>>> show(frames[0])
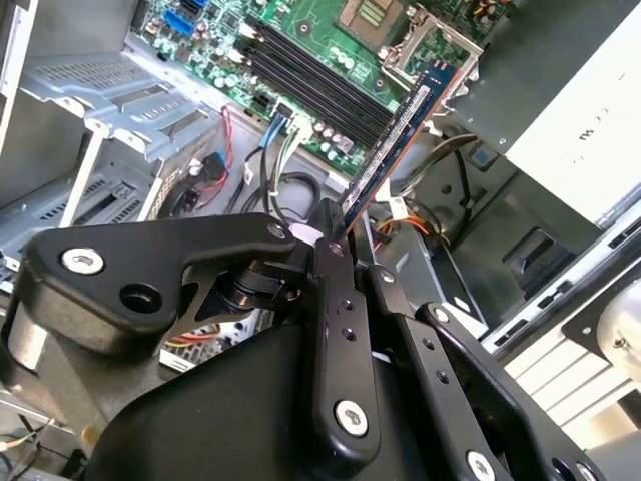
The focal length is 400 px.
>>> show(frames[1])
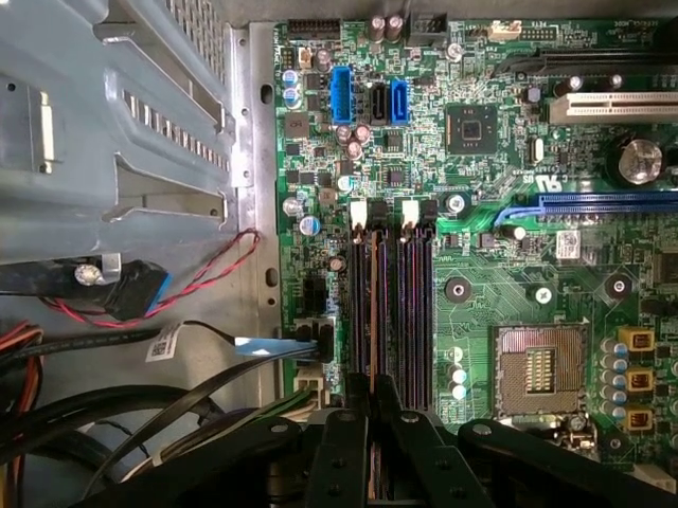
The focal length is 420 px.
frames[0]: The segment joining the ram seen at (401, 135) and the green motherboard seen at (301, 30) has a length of 0.228 meters.
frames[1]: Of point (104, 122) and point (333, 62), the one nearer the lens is point (104, 122).
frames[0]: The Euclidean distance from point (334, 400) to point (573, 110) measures 0.213 meters.
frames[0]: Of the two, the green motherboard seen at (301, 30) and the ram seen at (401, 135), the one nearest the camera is the ram.
